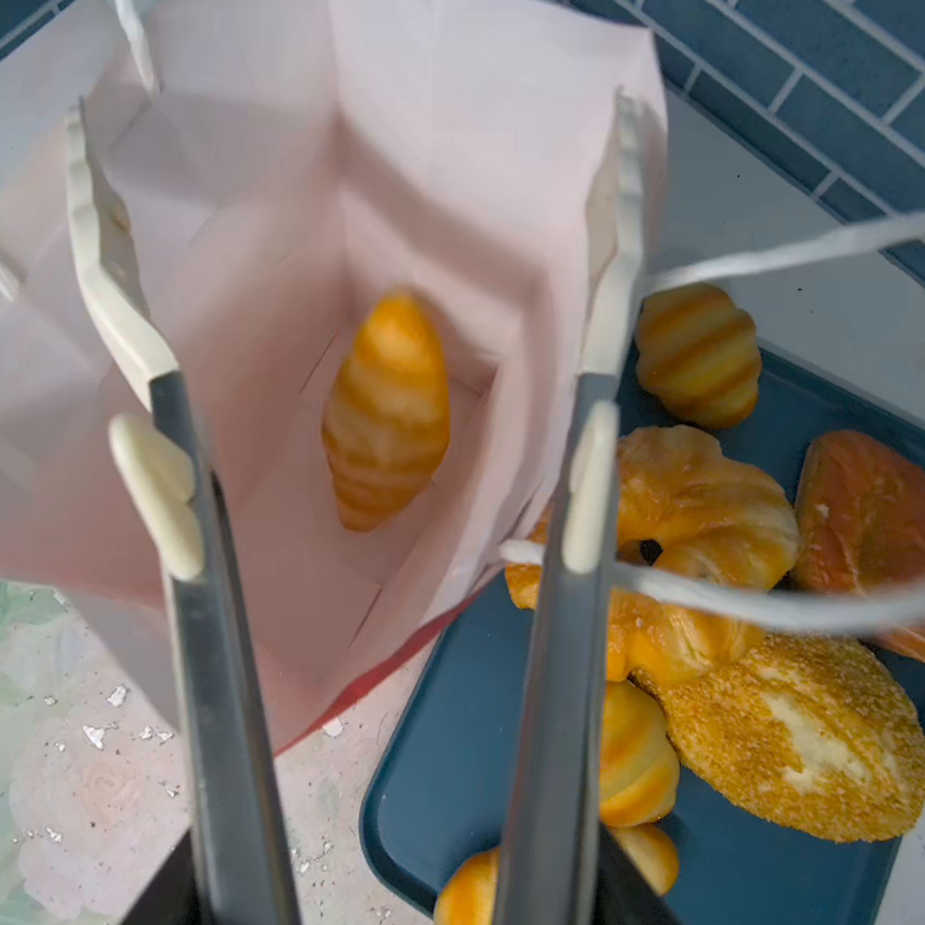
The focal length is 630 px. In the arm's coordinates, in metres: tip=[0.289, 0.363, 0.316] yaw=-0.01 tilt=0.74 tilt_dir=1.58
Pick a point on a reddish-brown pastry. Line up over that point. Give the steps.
Reddish-brown pastry: at (877, 522)
Spot straight below the gripper: (384, 714)
Gap right in the image ≈ 0.286 m
Gap up in the image ≈ 0.101 m
Image right, in the arm's axes = (cos(yaw), sin(yaw)) = (cos(-0.01), sin(-0.01)) = (1.000, -0.010)
Image up, in the arm's axes = (-sin(yaw), cos(yaw)) = (0.010, 1.000)
Move = gap right * image right + gap up * image up = 0.286 * (1.000, -0.010) + 0.101 * (0.010, 1.000) = (0.287, 0.098) m
Goal = tip + move = (0.289, 0.363) + (0.287, 0.098) = (0.576, 0.461) m
Length of the move = sqrt(0.287^2 + 0.098^2) = 0.303 m
Lined up to begin with (within 0.02 m)? 0.303 >= 0.02, so no
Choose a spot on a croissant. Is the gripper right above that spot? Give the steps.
Croissant: at (401, 404)
Spot straight below the gripper: (384, 714)
Gap right in the image ≈ 0.009 m
Gap up in the image ≈ 0.128 m
Image right, in the arm's axes = (cos(yaw), sin(yaw)) = (cos(-0.01), sin(-0.01)) = (1.000, -0.010)
Image up, in the arm's axes = (-sin(yaw), cos(yaw)) = (0.010, 1.000)
Move = gap right * image right + gap up * image up = 0.009 * (1.000, -0.010) + 0.128 * (0.010, 1.000) = (0.010, 0.128) m
Goal = tip + move = (0.289, 0.363) + (0.010, 0.128) = (0.299, 0.491) m
Length of the move = sqrt(0.010^2 + 0.128^2) = 0.128 m
Lined up (within 0.02 m)? 0.128 >= 0.02, so no
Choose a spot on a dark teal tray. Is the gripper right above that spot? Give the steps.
Dark teal tray: at (777, 897)
Spot straight below the gripper: (384, 714)
Gap right in the image ≈ 0.222 m
Gap up in the image ≈ -0.093 m
Image right, in the arm's axes = (cos(yaw), sin(yaw)) = (cos(-0.01), sin(-0.01)) = (1.000, -0.010)
Image up, in the arm's axes = (-sin(yaw), cos(yaw)) = (0.010, 1.000)
Move = gap right * image right + gap up * image up = 0.222 * (1.000, -0.010) + (-0.093) * (0.010, 1.000) = (0.221, -0.095) m
Goal = tip + move = (0.289, 0.363) + (0.221, -0.095) = (0.510, 0.268) m
Length of the move = sqrt(0.221^2 + (-0.095)^2) = 0.241 m
Lined up (within 0.02 m)? 0.241 >= 0.02, so no
